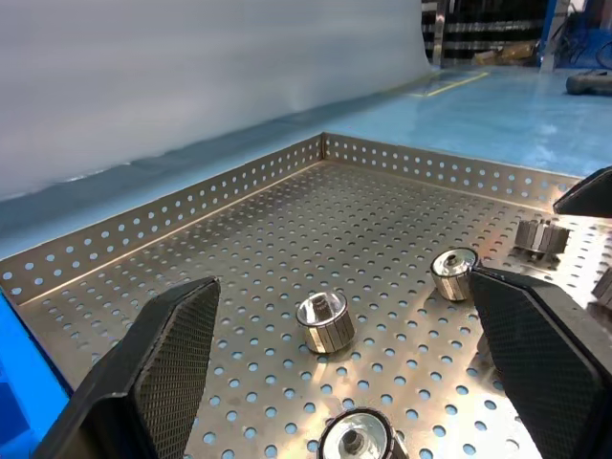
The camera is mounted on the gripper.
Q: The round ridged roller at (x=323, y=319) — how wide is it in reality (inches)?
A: ~1.3 inches
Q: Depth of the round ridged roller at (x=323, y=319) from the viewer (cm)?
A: ~25.3 centimetres
